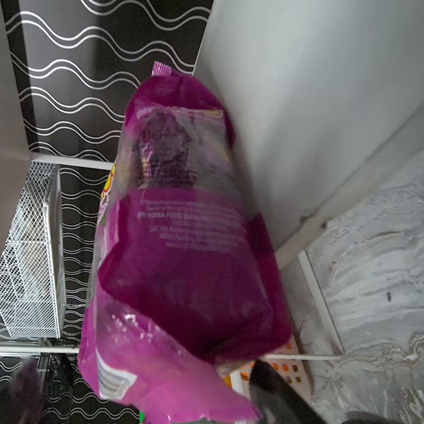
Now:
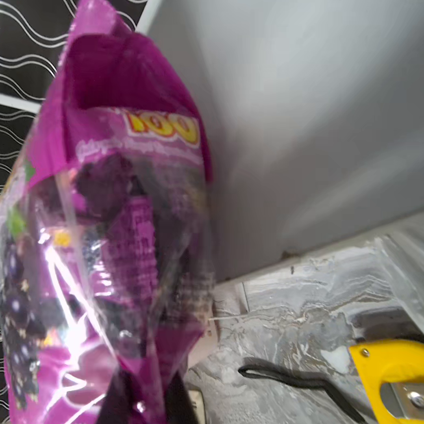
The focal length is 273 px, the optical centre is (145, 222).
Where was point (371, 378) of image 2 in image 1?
out of view
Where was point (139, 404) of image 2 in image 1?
moved
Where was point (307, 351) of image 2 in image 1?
out of view
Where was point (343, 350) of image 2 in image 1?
out of view
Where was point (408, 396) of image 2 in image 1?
out of view
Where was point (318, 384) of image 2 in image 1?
out of view
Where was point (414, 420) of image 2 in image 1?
out of view
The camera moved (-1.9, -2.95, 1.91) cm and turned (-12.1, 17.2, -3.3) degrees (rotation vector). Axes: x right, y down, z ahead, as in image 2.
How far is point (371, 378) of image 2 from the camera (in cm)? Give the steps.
Match in image 1: out of view, so can't triangulate
Depth by eye ~ 17.6 cm
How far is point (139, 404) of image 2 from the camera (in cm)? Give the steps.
Match in image 1: it moved, so can't triangulate
Depth by eye ~ 7.4 cm
